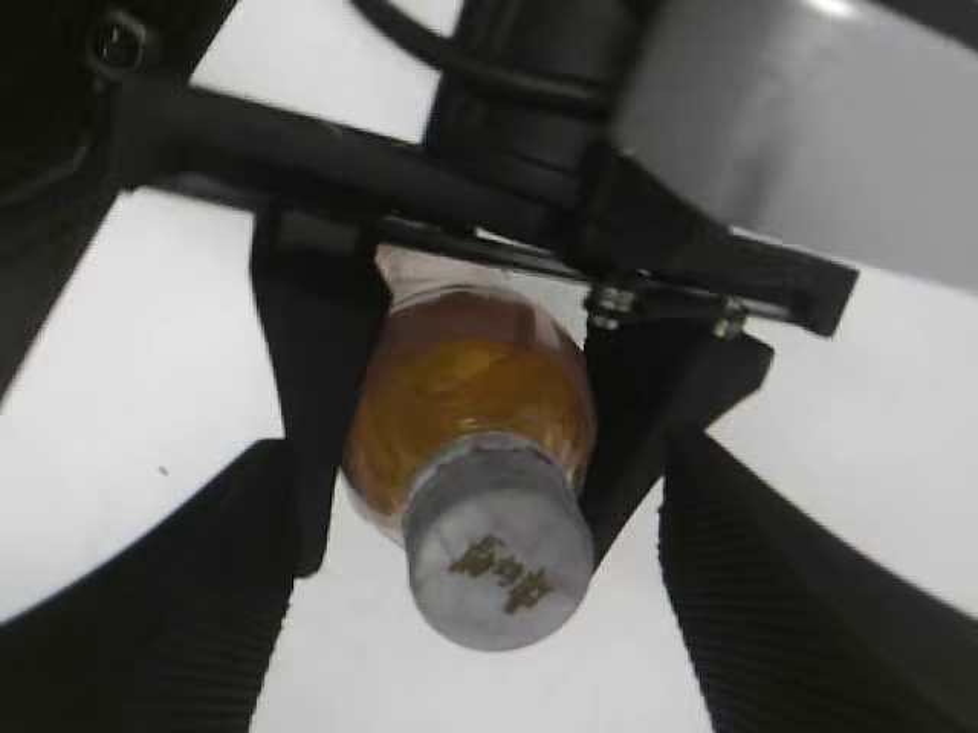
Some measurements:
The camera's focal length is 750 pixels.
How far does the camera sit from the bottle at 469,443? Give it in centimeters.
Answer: The depth is 13 cm.
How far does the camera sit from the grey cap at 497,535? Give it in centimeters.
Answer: The depth is 12 cm.
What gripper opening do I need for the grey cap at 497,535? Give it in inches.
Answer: I'd put it at 1 in.
